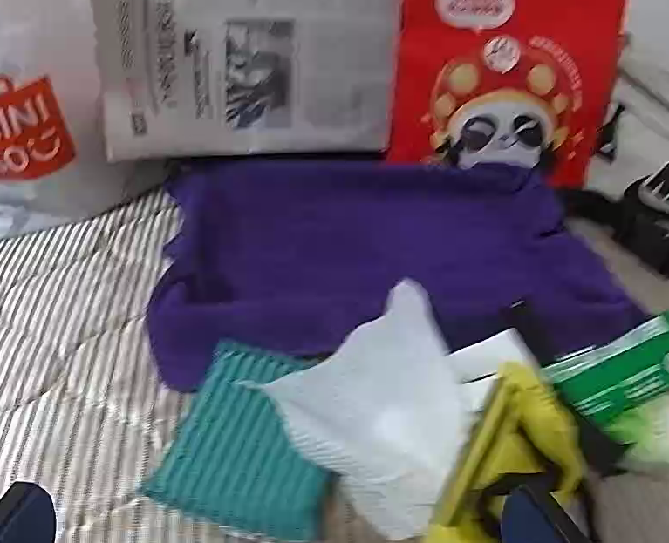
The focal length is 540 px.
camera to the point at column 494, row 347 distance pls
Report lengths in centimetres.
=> 27.6
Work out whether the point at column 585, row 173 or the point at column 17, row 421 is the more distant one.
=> point at column 585, row 173
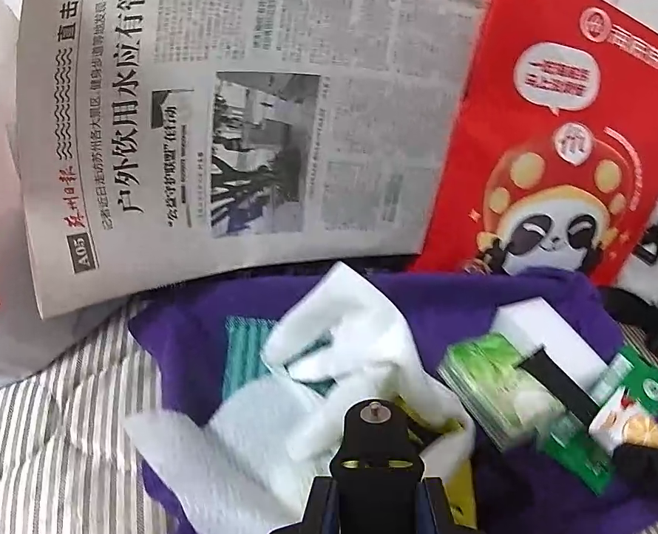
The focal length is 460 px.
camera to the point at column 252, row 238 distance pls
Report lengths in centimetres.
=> 29.2
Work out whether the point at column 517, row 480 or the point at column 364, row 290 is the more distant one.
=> point at column 517, row 480
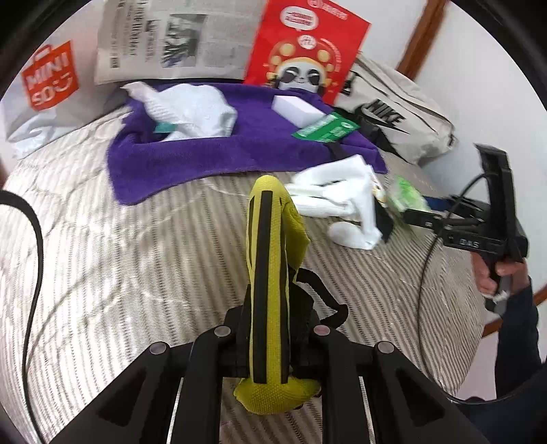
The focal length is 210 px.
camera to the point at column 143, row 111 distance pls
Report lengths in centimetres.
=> 18.4
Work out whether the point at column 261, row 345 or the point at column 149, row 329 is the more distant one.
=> point at column 149, row 329
